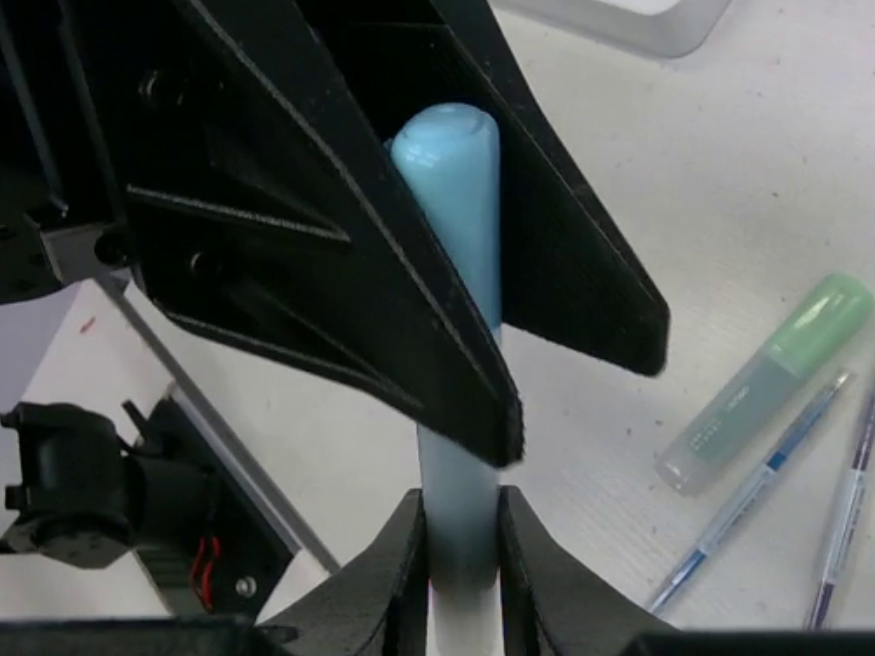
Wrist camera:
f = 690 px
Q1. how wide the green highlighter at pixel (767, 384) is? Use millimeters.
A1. about 25 millimeters

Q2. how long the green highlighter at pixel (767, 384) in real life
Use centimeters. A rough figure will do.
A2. about 12 centimeters

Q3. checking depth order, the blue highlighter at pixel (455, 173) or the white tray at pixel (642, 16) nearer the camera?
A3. the blue highlighter

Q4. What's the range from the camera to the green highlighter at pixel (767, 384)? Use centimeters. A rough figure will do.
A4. about 30 centimeters

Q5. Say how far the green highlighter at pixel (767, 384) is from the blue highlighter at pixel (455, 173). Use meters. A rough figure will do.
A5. about 0.25 meters

